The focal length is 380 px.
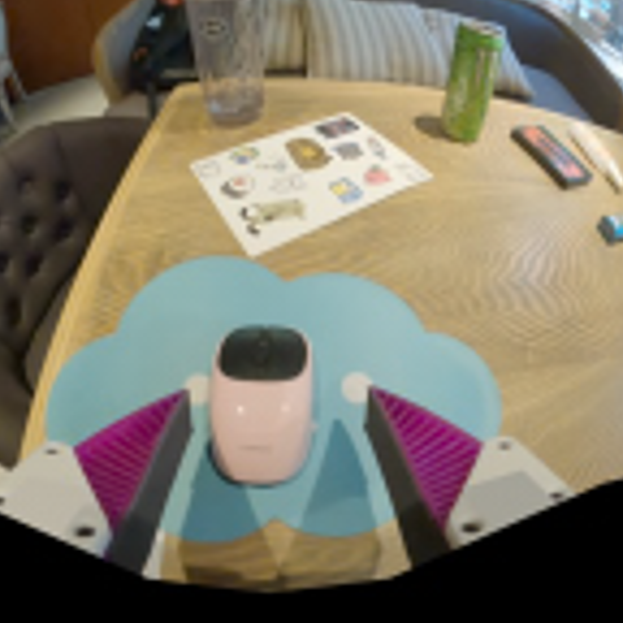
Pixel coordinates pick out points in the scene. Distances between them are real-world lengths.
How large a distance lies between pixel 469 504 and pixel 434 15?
1.49 meters

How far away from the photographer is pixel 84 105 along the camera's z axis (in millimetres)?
1894

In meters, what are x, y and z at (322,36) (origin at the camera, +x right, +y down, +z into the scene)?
(0.055, -0.803, 0.908)

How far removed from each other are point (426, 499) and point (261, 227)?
0.28 meters

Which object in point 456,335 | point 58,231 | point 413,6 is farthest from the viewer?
point 413,6

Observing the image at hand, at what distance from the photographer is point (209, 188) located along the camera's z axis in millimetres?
353

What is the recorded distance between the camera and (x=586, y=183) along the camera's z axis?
1.282 feet

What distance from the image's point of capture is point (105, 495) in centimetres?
8.2

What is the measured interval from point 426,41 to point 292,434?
123.2 cm

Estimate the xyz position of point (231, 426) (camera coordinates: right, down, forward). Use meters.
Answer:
(-0.039, 0.059, 0.183)

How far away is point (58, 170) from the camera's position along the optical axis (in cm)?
54.2

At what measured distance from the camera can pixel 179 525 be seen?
0.637ft

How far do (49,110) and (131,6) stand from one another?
65.57 inches

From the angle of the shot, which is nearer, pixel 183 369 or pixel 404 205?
pixel 183 369

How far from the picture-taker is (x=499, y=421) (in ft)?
0.77

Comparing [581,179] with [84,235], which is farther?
[84,235]

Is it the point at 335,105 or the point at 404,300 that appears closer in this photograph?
the point at 404,300

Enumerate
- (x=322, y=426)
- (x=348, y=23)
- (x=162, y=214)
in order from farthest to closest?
1. (x=348, y=23)
2. (x=162, y=214)
3. (x=322, y=426)

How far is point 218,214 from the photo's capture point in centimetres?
33.4

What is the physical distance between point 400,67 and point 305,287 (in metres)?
0.98

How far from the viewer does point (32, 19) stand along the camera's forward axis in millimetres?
1633

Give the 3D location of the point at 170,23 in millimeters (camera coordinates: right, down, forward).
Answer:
(-447, -935, 914)

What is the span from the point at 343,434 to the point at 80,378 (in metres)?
0.19
